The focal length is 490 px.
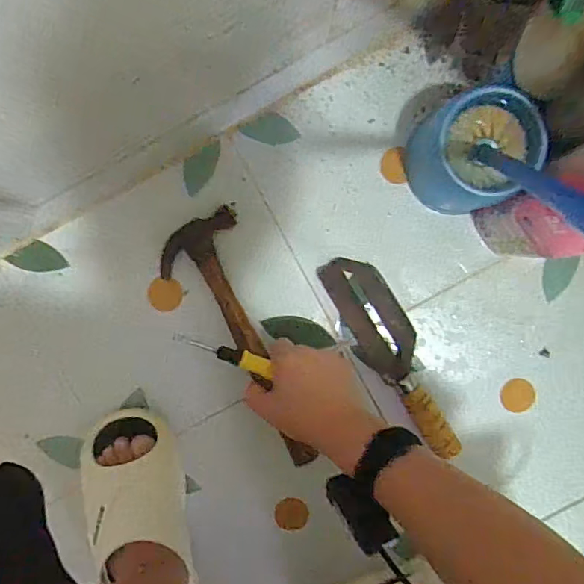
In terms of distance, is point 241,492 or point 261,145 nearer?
point 261,145

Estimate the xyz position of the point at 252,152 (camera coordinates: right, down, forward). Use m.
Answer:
(-0.043, -0.154, 0.536)

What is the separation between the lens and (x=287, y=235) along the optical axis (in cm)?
55.1

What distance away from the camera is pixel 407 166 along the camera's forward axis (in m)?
0.539

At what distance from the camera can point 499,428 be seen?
56.7cm

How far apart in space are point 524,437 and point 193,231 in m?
0.449

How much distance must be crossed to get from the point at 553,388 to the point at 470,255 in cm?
18.6

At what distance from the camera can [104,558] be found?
511mm

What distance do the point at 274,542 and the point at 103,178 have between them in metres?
0.466

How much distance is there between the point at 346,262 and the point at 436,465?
234mm

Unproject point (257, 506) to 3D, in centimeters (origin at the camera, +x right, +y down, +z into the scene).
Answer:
(-4.2, 26.0, 58.8)

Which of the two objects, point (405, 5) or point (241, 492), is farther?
point (241, 492)

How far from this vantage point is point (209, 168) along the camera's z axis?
0.537 metres

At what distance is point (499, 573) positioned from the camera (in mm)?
368

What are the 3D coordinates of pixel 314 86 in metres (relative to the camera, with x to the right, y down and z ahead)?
(0.024, -0.224, 0.528)

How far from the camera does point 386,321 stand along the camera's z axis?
0.554 metres

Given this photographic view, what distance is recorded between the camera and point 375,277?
55.0 centimetres

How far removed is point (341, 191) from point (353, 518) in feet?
1.084

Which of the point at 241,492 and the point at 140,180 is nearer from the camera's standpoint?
the point at 140,180

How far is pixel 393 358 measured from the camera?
21.59 inches

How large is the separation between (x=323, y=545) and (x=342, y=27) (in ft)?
1.825
